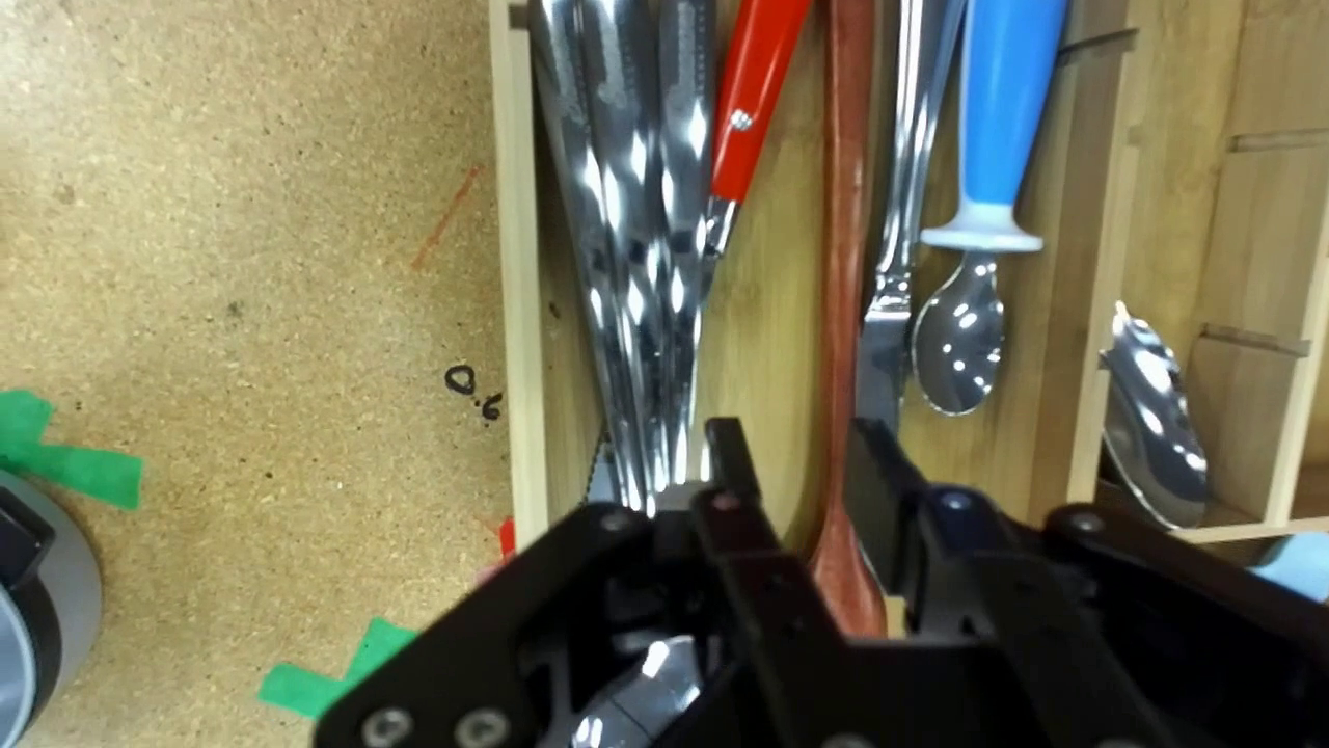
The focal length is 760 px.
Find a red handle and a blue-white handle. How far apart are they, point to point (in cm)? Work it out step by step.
Red handle: pixel (763, 58), depth ≈ 18.1 cm
Blue-white handle: pixel (999, 29), depth ≈ 17.8 cm
Difference across the image ≈ 5.5 cm
Depth difference = 18.1 - 17.8 = 0.3 cm
Total distance = √(difference across the image² + depth difference²) = √(5.5² + 0.3²) = 5.5 cm
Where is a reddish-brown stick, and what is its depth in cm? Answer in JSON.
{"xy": [842, 578], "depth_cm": 21.4}
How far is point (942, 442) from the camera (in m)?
0.22
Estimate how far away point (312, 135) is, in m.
0.29
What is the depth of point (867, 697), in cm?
7.5
